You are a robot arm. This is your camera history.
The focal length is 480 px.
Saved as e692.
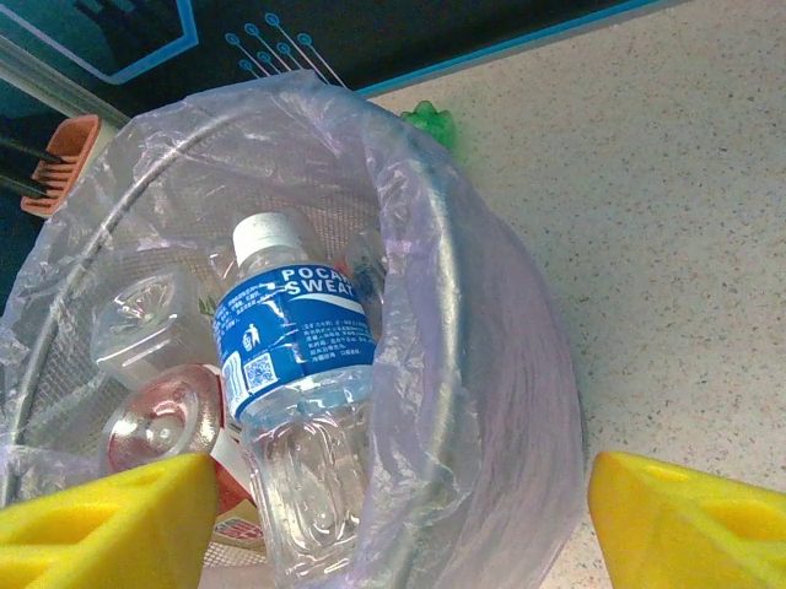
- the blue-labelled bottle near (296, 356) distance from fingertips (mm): 89
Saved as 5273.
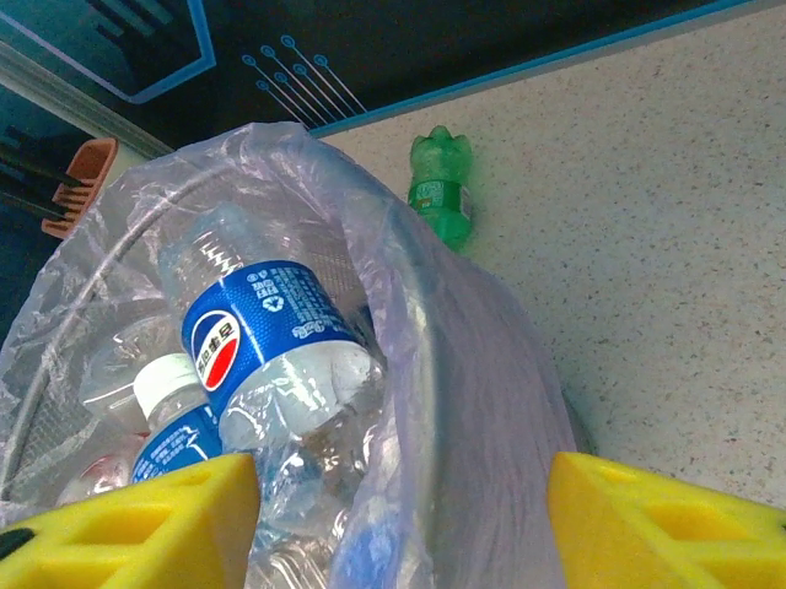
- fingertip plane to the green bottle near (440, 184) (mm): 378
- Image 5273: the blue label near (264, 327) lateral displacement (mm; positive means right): -43
